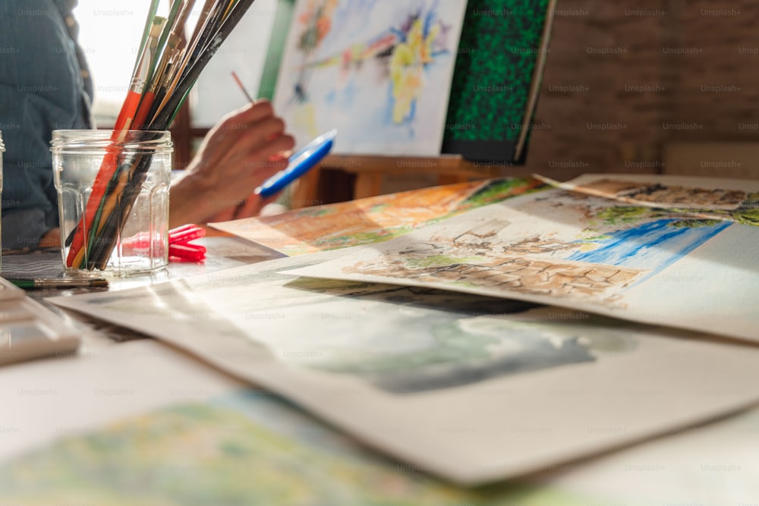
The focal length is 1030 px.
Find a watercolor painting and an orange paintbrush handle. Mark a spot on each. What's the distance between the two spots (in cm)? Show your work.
Watercolor painting: pixel (372, 216), depth ≈ 91.3 cm
Orange paintbrush handle: pixel (104, 175), depth ≈ 74.9 cm
Difference across the image ≈ 19.5 cm
Depth difference = 91.3 - 74.9 = 16.4 cm
Total distance = √(difference across the image² + depth difference²) = √(19.5² + 16.4²) = 25.5 cm
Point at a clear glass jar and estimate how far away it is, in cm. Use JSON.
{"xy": [112, 199], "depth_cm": 75.0}
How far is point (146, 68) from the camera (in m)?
0.736
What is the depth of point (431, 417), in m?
0.505
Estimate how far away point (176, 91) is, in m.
0.745
